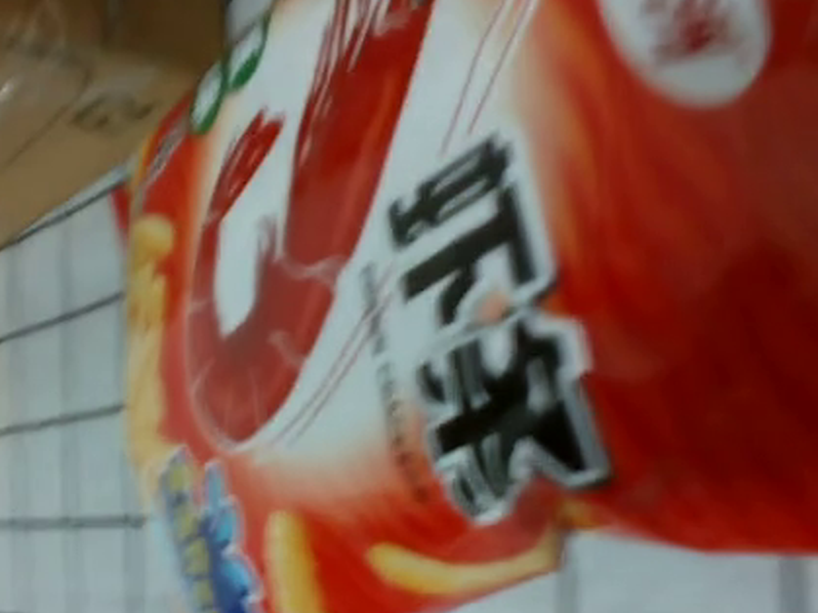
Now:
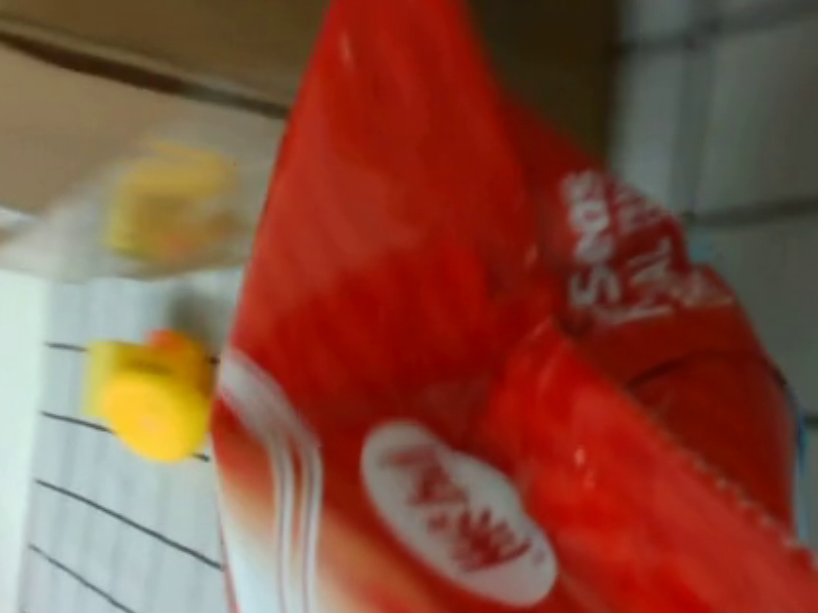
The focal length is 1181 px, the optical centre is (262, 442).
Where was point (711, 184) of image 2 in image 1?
hidden
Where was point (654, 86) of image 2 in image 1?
[252, 5]
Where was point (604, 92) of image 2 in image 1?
[222, 22]
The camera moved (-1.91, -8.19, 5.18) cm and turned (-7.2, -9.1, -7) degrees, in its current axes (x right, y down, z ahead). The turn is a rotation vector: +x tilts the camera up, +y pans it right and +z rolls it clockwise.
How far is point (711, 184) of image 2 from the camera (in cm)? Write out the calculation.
In image 1: hidden, so can't triangulate
Depth ≈ 24.4 cm
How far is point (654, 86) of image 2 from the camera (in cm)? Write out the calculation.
In image 1: (252, 5)
Lens distortion: small
Without the rotation = (252, 5) rotated by (7.2, 9.1, 7) degrees = (513, -167)
Parallax in y = -167 - 86 = -253 px
Pixels from centre = -167 - 442 = -609 px
Depth = (focal length · move down - pixels from centre · move ahead) / parallax = (1181 · (-8.19) - (-609) · 5.18) / (-253) = (-9672.39 - (-3154.62)) / (-253) = -6517.77 / (-253) = 25.8 cm
